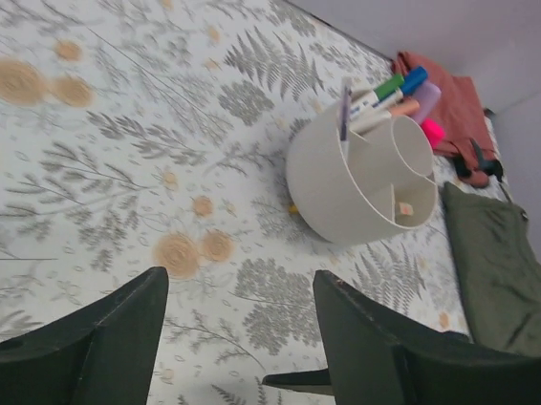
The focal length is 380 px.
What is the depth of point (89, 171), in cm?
29.5
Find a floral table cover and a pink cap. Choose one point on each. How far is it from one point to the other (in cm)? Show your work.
Floral table cover: at (121, 129), depth ≈ 32.1 cm
Pink cap: at (434, 131), depth ≈ 35.9 cm
Difference in the image plane ≈ 28.9 cm
Depth difference = 35.9 - 32.1 = 3.8 cm
Straight-line distance = √(difference in the image plane² + depth difference²) = √(28.9² + 3.8²) = 29.1 cm
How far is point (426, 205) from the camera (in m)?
0.38
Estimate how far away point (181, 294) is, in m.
0.31
